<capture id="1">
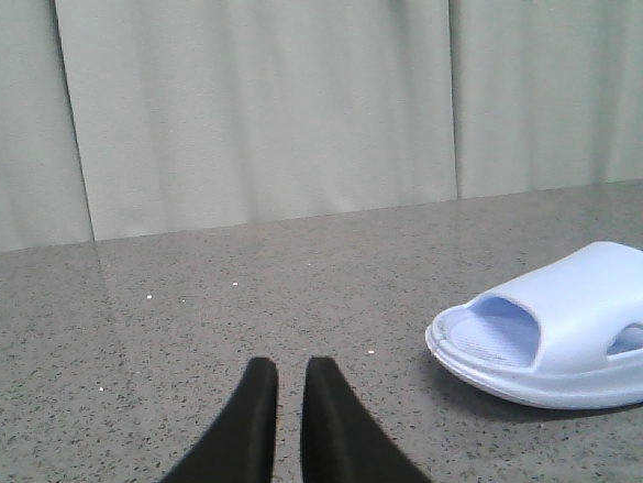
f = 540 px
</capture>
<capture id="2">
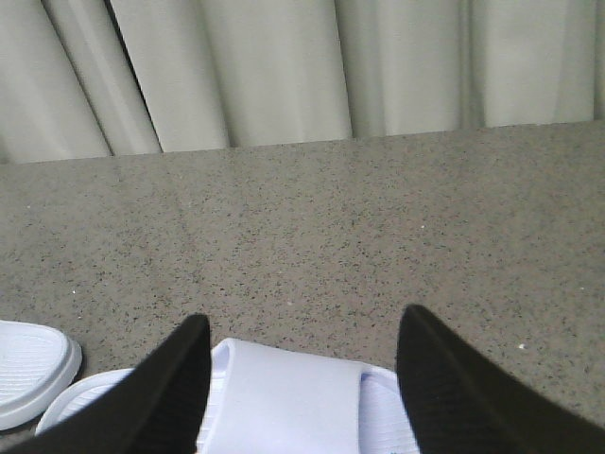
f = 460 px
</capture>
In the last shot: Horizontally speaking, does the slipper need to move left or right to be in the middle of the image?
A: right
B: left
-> A
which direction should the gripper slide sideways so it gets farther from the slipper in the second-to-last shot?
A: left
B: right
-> A
